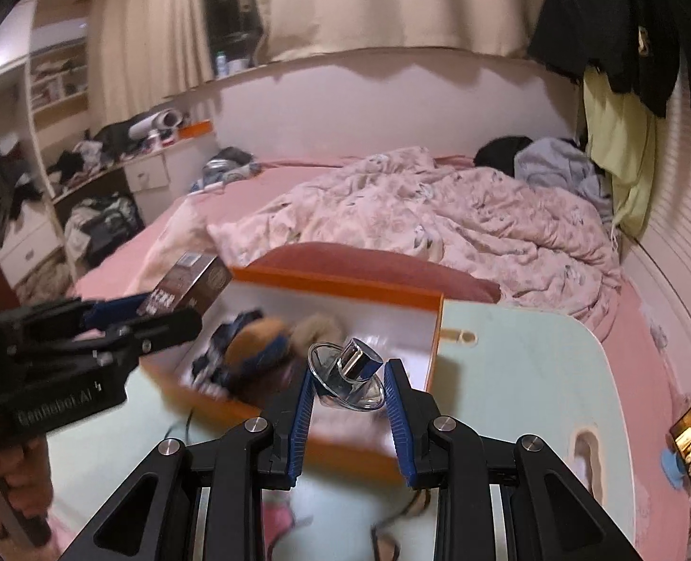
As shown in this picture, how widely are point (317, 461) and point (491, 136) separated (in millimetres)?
1335

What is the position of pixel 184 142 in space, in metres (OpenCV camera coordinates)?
(-0.824, -0.715, 1.219)

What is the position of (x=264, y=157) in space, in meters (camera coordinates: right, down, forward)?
(-0.440, -0.668, 1.451)

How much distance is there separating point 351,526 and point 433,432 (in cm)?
13.6

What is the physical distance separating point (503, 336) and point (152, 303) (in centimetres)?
29.0

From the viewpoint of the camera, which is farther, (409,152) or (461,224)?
(409,152)

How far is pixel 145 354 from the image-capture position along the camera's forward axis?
10.7cm

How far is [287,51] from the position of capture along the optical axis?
3.472 ft

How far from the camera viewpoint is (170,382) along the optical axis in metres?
0.177

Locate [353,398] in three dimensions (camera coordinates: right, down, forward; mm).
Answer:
(3, 47, 111)

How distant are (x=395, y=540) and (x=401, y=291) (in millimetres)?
179

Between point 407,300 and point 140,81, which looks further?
point 140,81

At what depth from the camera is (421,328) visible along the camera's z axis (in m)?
0.230

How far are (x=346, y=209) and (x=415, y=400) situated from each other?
577mm

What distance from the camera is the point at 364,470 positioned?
0.154 meters

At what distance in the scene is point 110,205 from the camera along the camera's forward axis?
1.301 meters

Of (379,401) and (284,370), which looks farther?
(284,370)

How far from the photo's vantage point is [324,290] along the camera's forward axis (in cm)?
24.4

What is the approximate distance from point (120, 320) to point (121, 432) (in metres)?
0.158

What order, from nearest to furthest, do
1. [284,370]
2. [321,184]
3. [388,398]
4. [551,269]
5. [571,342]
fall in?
1. [388,398]
2. [284,370]
3. [571,342]
4. [551,269]
5. [321,184]

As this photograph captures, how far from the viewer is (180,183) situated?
1264 millimetres

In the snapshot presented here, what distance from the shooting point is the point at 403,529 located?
13.4cm

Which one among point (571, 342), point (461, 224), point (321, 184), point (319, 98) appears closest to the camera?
point (571, 342)
